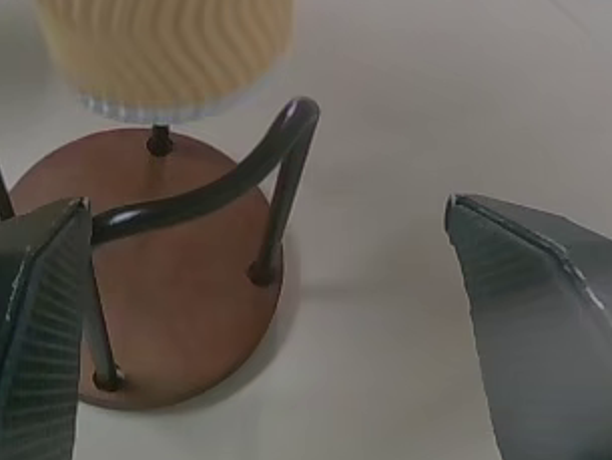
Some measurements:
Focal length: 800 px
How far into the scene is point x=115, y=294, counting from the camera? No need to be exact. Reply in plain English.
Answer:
The camera is 10 inches from point x=115, y=294.
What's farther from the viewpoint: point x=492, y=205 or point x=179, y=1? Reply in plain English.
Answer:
Point x=179, y=1, I'd say.
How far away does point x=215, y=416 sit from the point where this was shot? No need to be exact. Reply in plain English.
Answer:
Estimated at 10 inches.
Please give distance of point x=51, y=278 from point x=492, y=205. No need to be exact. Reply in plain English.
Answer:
The distance is about 2 inches.
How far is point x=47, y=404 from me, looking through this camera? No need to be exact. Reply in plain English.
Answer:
Close to 3 inches.
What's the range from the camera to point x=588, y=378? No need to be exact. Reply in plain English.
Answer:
About 3 inches.
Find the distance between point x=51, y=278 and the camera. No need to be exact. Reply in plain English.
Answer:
Somewhere near 3 inches.
